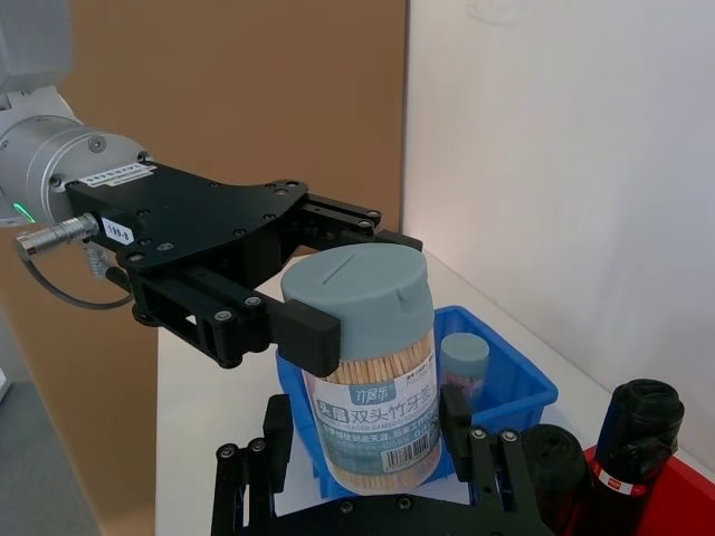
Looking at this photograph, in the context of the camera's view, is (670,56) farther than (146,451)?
No

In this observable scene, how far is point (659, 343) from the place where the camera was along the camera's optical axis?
1.457 ft

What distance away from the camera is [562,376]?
21.17 inches

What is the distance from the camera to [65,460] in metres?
1.32

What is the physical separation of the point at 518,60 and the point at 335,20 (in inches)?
12.51

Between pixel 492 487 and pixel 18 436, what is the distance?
5.865 feet

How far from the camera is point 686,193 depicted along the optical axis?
39.4 centimetres

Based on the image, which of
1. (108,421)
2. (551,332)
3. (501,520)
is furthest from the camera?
(108,421)

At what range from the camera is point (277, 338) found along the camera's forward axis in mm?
134

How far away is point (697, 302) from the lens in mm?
402

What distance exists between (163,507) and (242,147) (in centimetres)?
54.5

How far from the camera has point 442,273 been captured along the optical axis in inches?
30.47

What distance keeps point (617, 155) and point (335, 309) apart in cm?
44.2

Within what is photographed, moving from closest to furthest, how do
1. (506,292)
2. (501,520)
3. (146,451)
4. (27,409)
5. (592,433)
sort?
(501,520)
(592,433)
(506,292)
(146,451)
(27,409)

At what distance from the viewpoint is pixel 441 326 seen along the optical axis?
54.4 centimetres

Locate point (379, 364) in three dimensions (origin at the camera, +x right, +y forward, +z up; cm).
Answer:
(0.7, 13.6, -3.0)

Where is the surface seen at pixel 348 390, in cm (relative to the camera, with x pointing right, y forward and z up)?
(-0.2, 13.9, -3.9)

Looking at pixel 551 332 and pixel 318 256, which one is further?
pixel 551 332

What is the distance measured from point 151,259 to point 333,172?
0.69 m

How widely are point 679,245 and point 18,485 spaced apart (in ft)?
5.47

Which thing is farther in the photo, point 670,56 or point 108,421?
point 108,421

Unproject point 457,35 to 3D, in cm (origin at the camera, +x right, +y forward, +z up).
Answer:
(15.0, 64.4, 34.5)

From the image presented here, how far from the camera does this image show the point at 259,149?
0.75m
